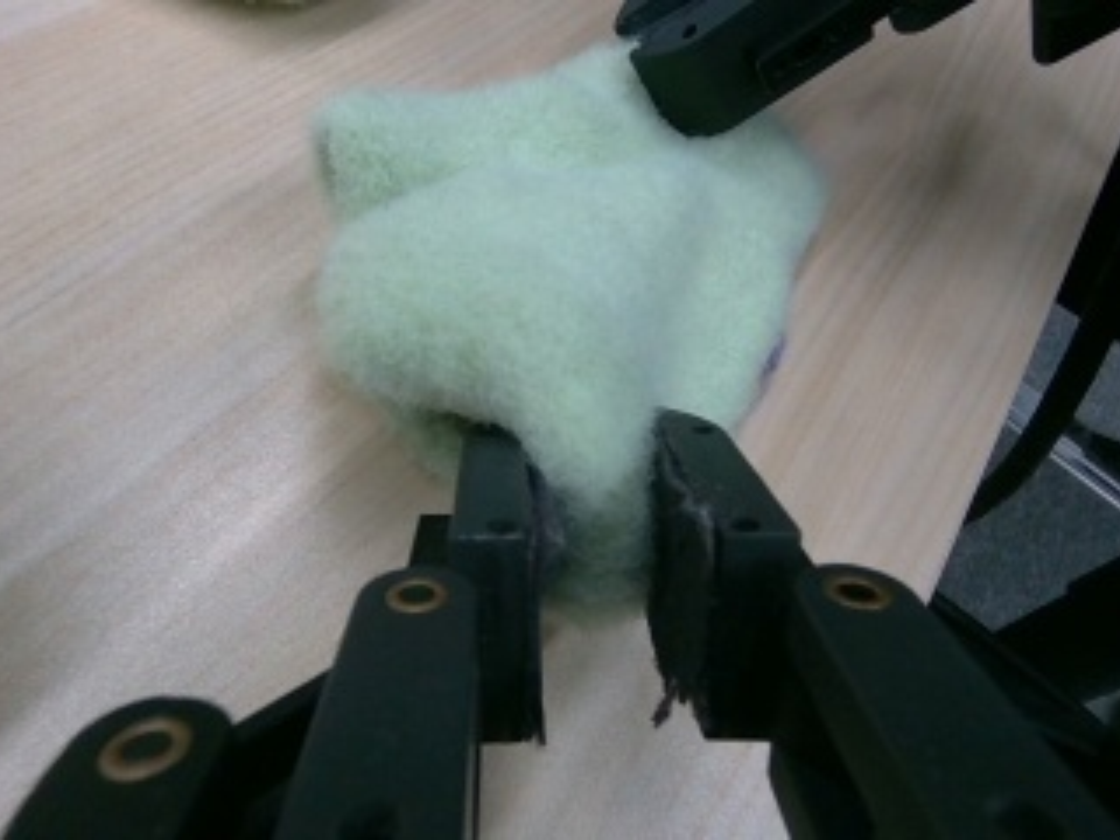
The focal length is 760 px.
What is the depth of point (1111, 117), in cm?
22.8
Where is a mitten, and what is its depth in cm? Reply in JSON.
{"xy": [558, 264], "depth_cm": 9.4}
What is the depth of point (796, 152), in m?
0.164
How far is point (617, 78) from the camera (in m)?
0.147
